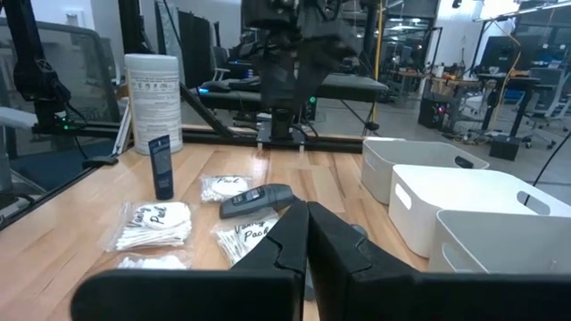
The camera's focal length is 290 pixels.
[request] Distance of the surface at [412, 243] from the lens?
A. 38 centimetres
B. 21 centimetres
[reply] A
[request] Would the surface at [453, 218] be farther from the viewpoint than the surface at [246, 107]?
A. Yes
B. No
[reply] B
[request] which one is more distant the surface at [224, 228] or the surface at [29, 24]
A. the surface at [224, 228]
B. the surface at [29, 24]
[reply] B
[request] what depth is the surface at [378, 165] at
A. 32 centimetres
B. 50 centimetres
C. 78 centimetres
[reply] B
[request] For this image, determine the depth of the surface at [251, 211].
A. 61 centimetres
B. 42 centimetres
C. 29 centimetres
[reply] B
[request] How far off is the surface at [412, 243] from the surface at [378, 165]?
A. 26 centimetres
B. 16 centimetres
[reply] B
